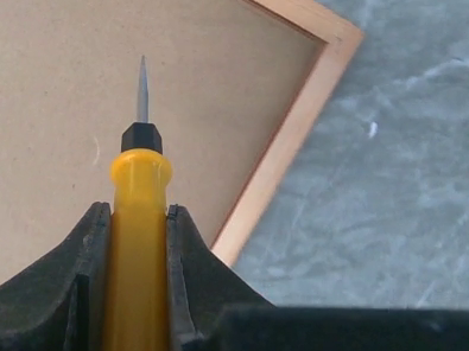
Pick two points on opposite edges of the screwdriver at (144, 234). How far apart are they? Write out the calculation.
Real size ~ 1.3 cm
Edges: (111, 234), (164, 235)
Size in pixels = sqrt((164 - 111)**2 + (235 - 234)**2) = 53 px
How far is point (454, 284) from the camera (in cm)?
29.8
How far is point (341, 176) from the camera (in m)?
0.285
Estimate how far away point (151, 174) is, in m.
0.139
